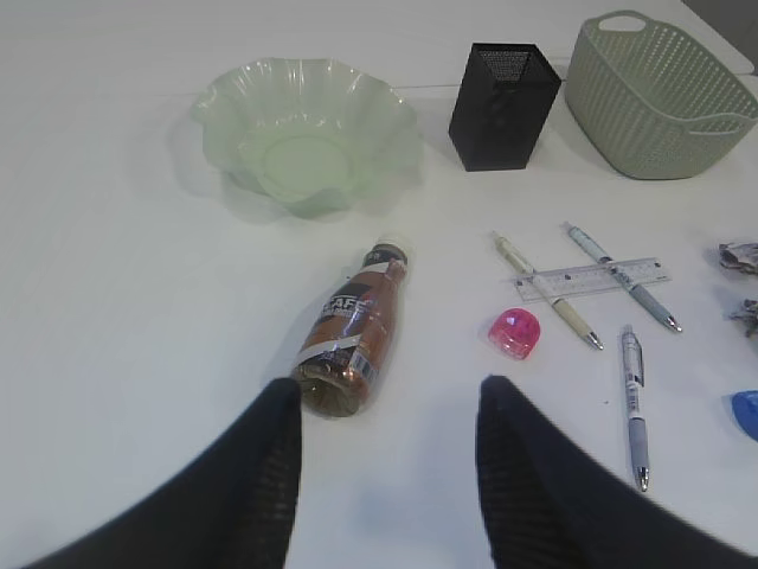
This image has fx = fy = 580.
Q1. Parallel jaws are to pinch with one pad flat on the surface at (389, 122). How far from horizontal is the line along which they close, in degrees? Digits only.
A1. 33

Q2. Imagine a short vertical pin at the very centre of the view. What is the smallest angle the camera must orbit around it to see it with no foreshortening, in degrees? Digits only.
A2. 51

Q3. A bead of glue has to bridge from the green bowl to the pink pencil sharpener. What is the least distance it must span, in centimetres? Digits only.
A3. 16.4

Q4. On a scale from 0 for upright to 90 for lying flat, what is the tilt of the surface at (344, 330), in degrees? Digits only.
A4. 82

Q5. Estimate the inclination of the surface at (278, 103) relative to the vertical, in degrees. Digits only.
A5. 31

